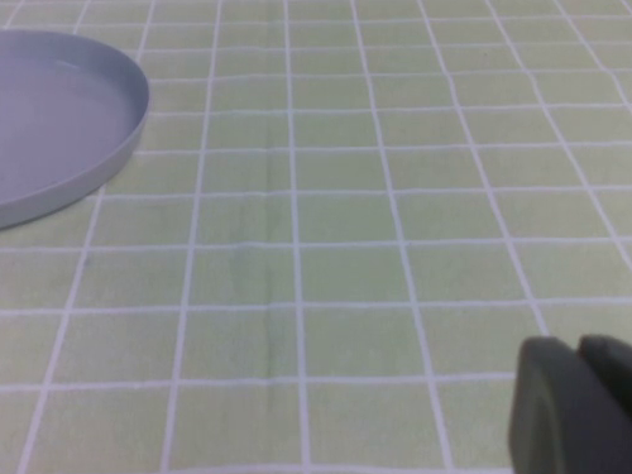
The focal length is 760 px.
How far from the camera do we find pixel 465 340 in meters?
0.331

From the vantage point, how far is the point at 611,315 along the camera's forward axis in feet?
1.134

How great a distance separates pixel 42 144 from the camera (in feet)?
1.442

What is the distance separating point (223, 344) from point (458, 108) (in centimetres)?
24.0

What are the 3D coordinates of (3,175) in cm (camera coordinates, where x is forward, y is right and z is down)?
(41.6, -17.1, -3.4)

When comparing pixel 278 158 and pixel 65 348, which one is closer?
pixel 65 348

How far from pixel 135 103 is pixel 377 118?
14.8cm

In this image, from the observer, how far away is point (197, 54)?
0.536m

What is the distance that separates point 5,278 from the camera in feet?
1.165

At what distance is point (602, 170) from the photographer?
0.435 m

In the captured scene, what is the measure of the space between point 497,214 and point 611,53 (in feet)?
0.706

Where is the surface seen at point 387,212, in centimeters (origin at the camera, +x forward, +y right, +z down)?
(40.0, 3.7, -1.2)

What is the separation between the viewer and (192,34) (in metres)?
0.561

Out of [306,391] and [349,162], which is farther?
[349,162]

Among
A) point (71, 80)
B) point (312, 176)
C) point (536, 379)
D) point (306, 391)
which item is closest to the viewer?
point (536, 379)

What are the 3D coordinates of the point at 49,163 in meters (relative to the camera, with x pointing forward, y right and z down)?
(0.425, -0.148, -0.041)

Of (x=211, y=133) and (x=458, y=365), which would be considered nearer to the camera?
(x=458, y=365)

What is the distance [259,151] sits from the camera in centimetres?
44.3

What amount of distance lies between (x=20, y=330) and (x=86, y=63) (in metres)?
0.237

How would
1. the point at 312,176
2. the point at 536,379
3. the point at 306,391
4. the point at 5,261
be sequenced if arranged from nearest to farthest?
the point at 536,379
the point at 306,391
the point at 5,261
the point at 312,176

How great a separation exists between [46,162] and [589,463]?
394 millimetres

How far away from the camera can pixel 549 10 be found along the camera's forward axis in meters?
0.603

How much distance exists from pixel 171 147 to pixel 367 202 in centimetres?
12.3
